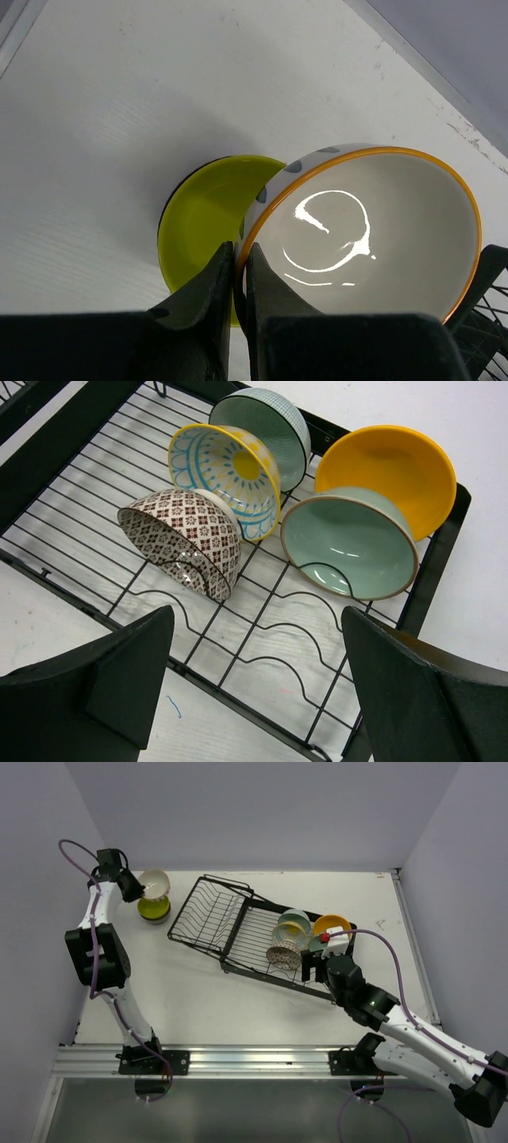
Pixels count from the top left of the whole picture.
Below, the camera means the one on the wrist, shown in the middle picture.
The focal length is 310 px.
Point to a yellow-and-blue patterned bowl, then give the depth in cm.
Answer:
(226,472), 33.1 cm

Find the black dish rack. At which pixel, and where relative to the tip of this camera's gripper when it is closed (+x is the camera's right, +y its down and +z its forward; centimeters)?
[262, 643], offset (0.3, 4.9, 16.5)

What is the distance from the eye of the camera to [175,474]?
1.017 feet

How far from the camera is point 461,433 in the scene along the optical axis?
1.332ft

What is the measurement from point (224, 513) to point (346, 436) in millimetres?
127

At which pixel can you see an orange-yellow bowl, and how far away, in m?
(393, 468), 0.292 m

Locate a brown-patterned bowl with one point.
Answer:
(186, 540)

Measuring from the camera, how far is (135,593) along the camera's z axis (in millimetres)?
328

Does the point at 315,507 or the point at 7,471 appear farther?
the point at 7,471

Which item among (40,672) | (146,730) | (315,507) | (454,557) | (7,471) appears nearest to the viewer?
(40,672)

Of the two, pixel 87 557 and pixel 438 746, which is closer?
pixel 438 746

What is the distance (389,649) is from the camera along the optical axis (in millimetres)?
96

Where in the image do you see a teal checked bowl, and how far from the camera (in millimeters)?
[266, 420], 288 millimeters

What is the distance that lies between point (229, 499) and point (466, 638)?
0.291 metres

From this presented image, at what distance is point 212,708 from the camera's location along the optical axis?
0.295 m

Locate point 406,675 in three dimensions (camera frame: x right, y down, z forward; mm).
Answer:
(40, 27, 85)

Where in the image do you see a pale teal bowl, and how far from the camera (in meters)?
[349,544], 0.297 meters

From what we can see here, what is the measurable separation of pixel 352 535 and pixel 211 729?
22.3 centimetres

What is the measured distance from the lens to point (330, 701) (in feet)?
0.977

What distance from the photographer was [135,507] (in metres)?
0.230

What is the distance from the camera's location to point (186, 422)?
1.306 ft

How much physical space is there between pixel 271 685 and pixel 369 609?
12.3 centimetres

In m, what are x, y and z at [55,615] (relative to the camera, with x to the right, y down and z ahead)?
(-0.212, 0.040, 0.319)
